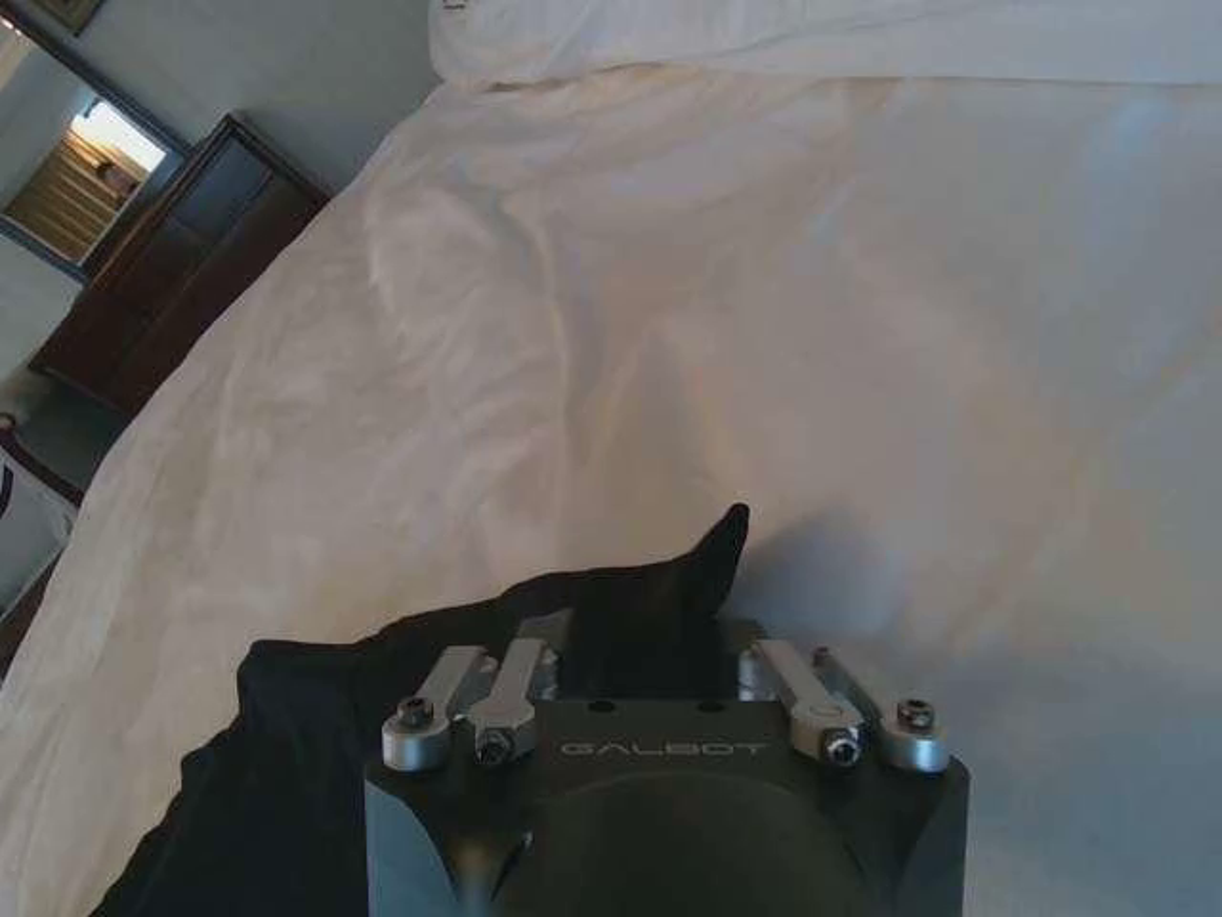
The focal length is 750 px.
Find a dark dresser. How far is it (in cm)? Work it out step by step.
Pixel: (235, 205)
Edge pixels: (77, 388), (277, 157)
Size in the image = √((277 − 77)² + (388 − 157)²) = 306 px
Actual size ≈ 113.1 cm
Depth = focal length × actual size / size in the image = 750 × 113.1 / 306 = 277.2 cm
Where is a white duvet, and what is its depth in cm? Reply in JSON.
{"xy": [905, 316], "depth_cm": 23.0}
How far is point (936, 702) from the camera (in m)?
0.168
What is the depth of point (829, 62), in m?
0.345
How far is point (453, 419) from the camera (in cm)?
43.7
